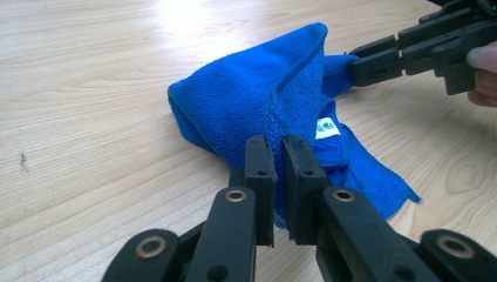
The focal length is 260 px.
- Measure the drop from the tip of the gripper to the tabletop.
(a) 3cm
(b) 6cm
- (b)
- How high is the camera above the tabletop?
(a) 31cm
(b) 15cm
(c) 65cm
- (b)
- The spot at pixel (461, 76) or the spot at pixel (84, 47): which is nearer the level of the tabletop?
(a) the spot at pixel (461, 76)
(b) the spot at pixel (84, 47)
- (b)
